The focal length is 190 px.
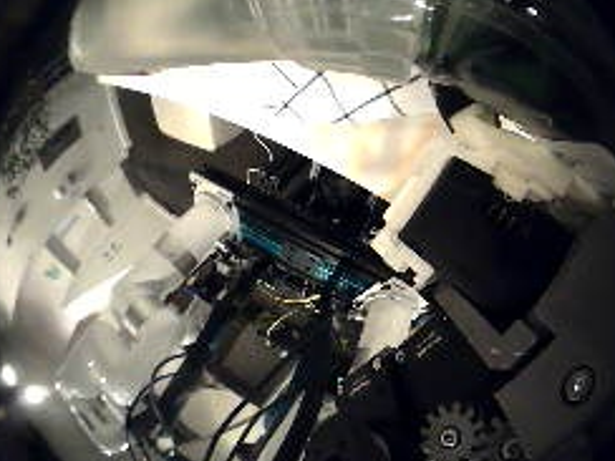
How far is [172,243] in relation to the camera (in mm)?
336

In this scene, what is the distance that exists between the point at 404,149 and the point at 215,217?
14.98 inches

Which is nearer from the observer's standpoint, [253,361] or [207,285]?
[207,285]

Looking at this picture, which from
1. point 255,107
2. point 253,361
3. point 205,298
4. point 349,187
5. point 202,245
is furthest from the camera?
point 253,361

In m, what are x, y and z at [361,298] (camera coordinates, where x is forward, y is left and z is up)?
(0.435, -0.129, -0.165)

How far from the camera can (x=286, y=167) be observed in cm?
37.0

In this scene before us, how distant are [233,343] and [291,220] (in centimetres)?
482.1

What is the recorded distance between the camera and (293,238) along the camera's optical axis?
0.38m

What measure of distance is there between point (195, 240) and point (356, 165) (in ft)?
1.10

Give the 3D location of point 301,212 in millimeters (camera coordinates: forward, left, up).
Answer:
(371, 13, 34)

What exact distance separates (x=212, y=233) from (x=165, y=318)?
0.20m

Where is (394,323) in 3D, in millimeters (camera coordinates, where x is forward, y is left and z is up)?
(329, -168, -185)

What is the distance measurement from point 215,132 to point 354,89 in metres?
0.85

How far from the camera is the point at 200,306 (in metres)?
0.51

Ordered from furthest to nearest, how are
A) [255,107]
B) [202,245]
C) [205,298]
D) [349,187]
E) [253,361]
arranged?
[253,361], [349,187], [205,298], [202,245], [255,107]

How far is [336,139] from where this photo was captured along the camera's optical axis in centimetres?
26.8

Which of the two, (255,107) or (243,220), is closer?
(255,107)

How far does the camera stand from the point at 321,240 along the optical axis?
0.35m

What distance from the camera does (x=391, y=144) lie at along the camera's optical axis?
0.767 ft

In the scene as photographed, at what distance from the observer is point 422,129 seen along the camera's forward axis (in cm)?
20.0

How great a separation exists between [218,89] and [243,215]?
0.26m

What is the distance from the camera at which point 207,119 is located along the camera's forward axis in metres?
0.74
